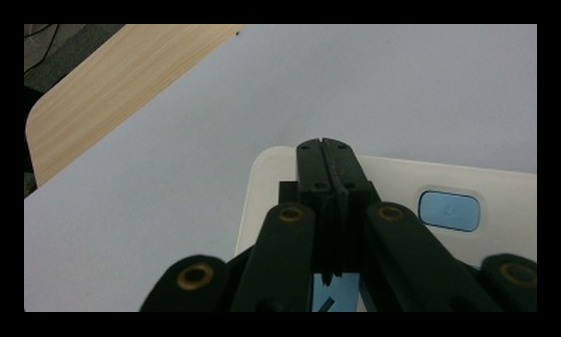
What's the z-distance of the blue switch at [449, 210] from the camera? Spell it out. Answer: ten centimetres
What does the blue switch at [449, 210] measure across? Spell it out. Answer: one centimetre
